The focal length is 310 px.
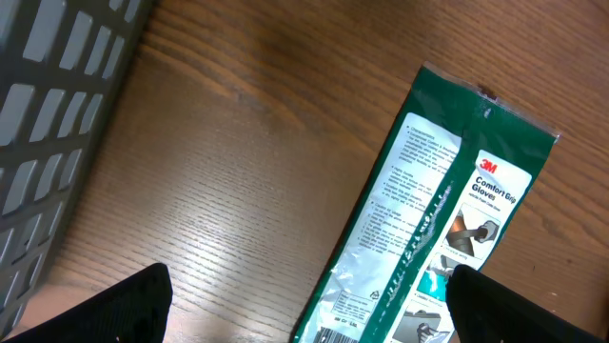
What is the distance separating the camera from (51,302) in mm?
247

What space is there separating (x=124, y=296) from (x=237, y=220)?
0.182 meters

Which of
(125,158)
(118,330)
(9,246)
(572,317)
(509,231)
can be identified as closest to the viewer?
(118,330)

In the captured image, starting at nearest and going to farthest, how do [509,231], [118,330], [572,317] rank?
[118,330]
[509,231]
[572,317]

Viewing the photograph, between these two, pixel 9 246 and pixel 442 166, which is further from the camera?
pixel 442 166

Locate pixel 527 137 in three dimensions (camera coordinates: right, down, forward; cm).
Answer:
(19.4, -3.1, 26.9)

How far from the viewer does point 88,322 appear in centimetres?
6.3

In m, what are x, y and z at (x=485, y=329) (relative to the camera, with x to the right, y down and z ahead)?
(0.044, 0.039, 0.076)

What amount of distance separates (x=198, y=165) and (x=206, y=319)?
0.134 metres

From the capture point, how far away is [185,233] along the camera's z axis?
0.252m

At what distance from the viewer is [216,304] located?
264mm

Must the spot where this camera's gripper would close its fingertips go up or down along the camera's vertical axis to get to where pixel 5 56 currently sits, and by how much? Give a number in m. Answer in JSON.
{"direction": "up", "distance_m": 0.073}

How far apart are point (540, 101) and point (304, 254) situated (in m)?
0.251

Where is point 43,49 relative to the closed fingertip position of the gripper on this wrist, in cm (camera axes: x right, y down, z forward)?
(-10.3, -8.2, 2.5)

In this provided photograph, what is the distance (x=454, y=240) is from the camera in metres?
0.266

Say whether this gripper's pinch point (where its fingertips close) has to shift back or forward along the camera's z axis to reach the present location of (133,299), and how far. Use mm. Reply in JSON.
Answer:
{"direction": "back", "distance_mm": 17}

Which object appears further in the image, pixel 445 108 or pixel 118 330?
pixel 445 108

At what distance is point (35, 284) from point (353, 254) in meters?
0.232

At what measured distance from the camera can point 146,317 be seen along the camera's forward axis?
0.275ft

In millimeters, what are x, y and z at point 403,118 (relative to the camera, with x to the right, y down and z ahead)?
(80, -45, 256)

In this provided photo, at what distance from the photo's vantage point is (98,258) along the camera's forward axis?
247 mm

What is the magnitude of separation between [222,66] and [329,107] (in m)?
0.090

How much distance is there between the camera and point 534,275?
297 millimetres

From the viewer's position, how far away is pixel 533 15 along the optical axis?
0.263m

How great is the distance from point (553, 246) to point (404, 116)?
0.656ft

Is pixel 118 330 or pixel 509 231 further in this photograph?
pixel 509 231

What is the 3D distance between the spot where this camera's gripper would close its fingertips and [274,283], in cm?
18.5
